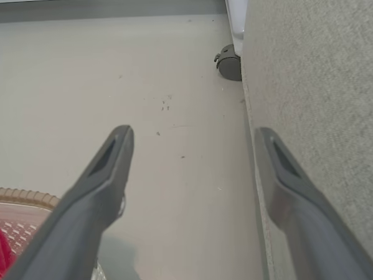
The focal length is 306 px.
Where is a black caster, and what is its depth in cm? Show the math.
Location: (227, 64)
Endpoints: (226, 46), (228, 79)
Size in the image = √((228 - 226)² + (79 - 46)²) = 33 px
Actual size ≈ 5.7 cm
Distance from the camera = focal length × actual size / size in the image = 306 × 5.7 / 33 = 52.9 cm
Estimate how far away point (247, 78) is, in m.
0.328
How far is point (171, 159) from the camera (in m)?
0.435
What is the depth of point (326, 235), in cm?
6.8
